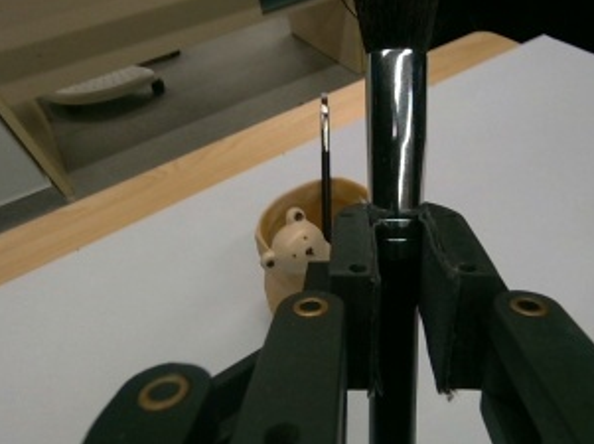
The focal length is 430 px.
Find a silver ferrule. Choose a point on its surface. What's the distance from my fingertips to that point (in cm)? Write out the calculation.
Where the fingertips would meet: pixel (388, 243), depth ≈ 11.4 cm
Silver ferrule: pixel (395, 77), depth ≈ 8.3 cm
Forward = object depth - fingertip depth = 8.3 - 11.4 = -3.1 cm
Right of the fingertips ≈ -0.1 cm
Down from the fingertips ≈ -3.4 cm
Total distance = sqrt(forward^2 + right^2 + down^2) = sqrt((-3.1)^2 + (-0.1)^2 + (-3.4)^2) = 4.6 cm
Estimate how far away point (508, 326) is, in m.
0.063
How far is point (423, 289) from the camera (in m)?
0.087
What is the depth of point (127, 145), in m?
1.554
